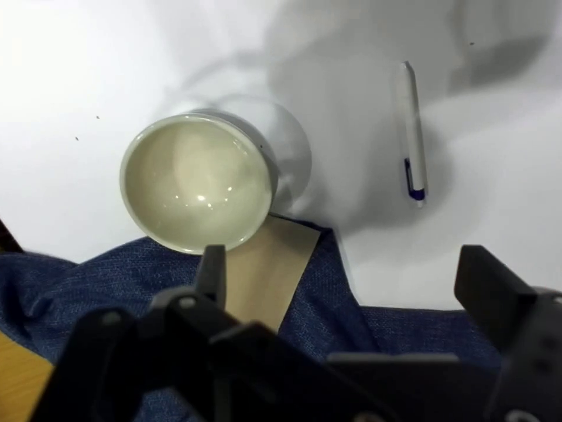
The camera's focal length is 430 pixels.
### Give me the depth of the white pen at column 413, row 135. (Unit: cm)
40.3 centimeters

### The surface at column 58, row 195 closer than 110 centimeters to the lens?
yes

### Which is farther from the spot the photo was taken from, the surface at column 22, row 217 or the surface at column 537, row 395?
the surface at column 22, row 217

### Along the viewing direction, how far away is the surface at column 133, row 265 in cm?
43.9 centimeters

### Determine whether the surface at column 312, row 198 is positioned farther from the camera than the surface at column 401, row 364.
yes

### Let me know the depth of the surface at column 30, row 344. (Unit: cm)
47.8 centimeters

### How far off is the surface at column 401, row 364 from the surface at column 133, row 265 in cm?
38.8 centimeters

